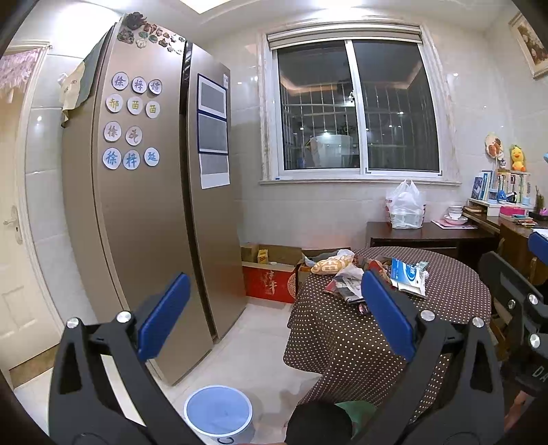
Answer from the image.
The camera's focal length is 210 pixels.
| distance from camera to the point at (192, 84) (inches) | 34.1 |
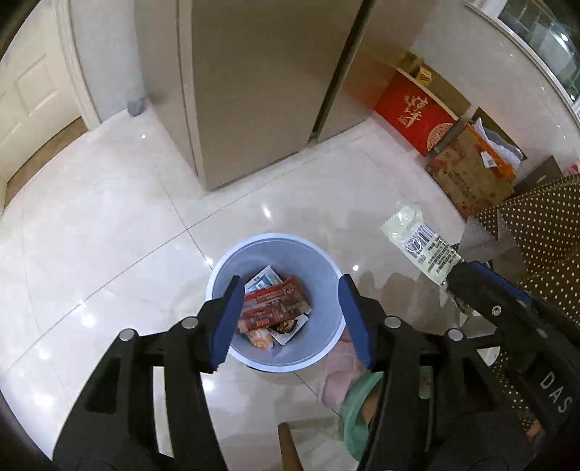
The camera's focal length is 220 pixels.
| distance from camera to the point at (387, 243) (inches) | 29.4 |
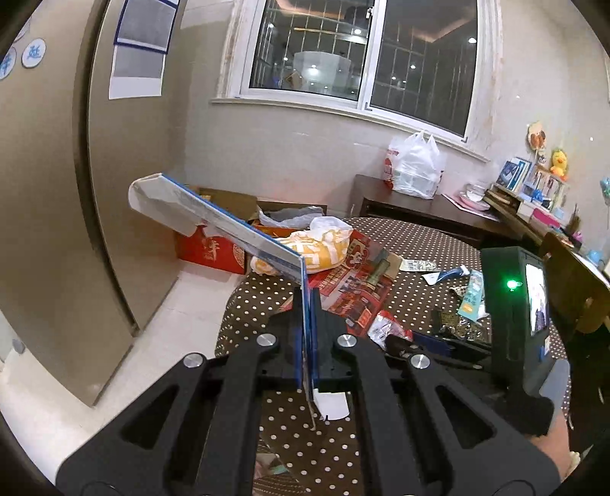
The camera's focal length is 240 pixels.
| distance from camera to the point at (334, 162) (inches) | 46.1 |
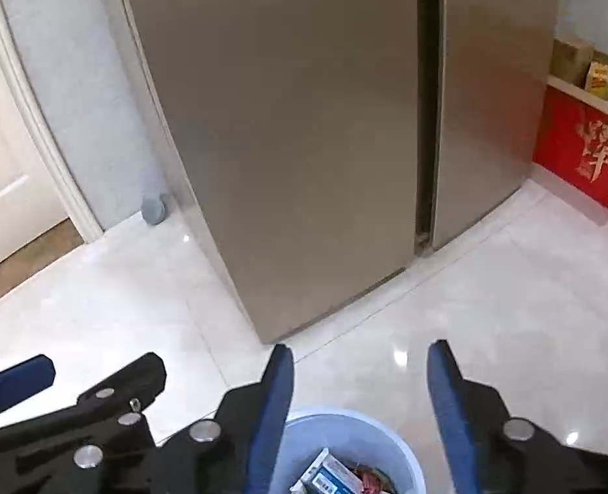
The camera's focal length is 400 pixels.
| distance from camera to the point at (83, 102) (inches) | 38.9 |
